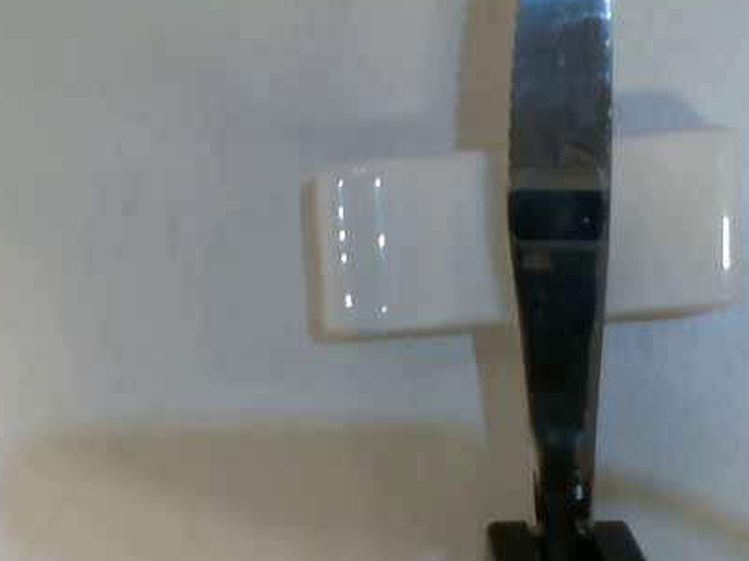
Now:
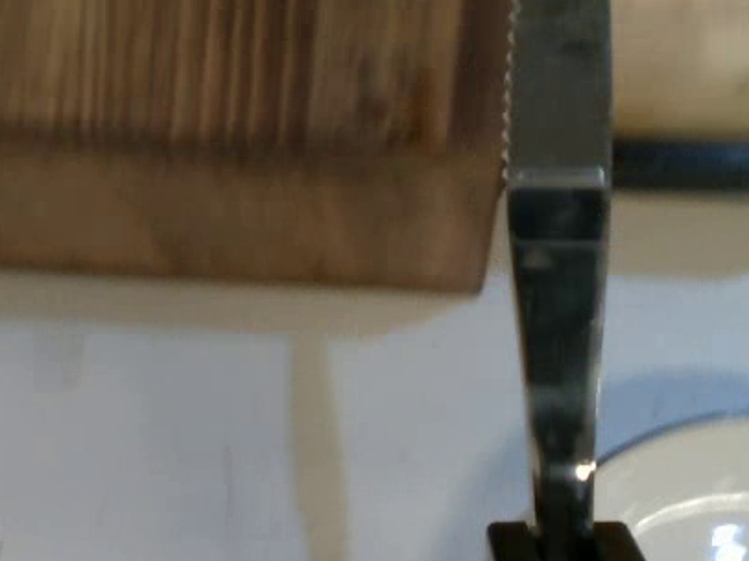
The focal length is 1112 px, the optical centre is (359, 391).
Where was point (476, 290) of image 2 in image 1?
out of view
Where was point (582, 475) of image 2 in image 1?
moved
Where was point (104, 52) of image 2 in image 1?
out of view
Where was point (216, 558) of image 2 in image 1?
[452, 38]
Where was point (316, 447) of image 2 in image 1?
out of view
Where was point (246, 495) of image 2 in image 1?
out of view
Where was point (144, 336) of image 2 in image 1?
out of view
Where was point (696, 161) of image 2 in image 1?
out of view
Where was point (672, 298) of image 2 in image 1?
out of view
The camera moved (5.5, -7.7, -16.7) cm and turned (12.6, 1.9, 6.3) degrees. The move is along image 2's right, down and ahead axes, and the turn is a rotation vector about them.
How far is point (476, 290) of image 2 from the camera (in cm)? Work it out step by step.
In image 1: out of view, so can't triangulate
Depth ≈ 38.9 cm
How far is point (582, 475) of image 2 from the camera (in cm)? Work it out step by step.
In image 1: it moved, so can't triangulate
Depth ≈ 16.4 cm
